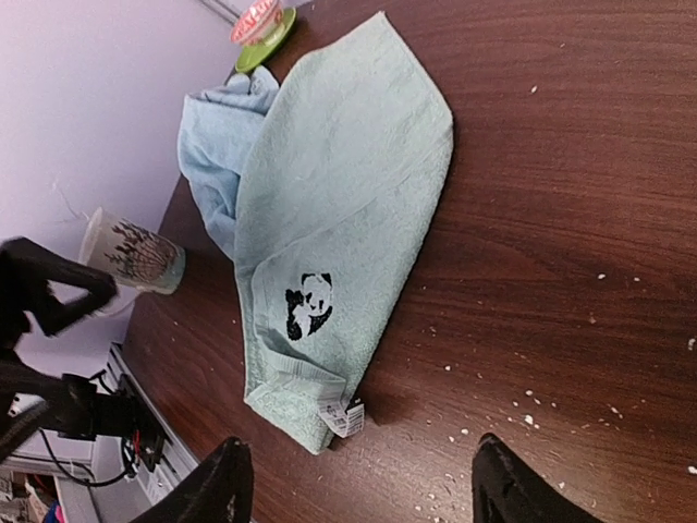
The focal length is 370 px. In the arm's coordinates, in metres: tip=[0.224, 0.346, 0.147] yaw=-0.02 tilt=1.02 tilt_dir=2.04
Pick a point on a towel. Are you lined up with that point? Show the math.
Towel: at (342, 180)
Going straight down, the gripper lands at: (501, 428)
Offset right in the image ≈ -0.108 m
Offset up in the image ≈ 0.216 m
Image right, in the arm's axes = (cos(yaw), sin(yaw)) = (cos(-0.02), sin(-0.02)) = (1.000, -0.020)
Image up, in the arm's axes = (-sin(yaw), cos(yaw)) = (0.020, 1.000)
Move = offset right × image right + offset up × image up = -0.108 × (1.000, -0.020) + 0.216 × (0.020, 1.000) = (-0.104, 0.218) m
New position = tip + move = (0.224, 0.346) + (-0.104, 0.218) = (0.120, 0.564) m
Length of the move = √((-0.104)² + 0.218²) = 0.242 m
Lined up (within 0.02 m)? 0.242 ≥ 0.02, so no
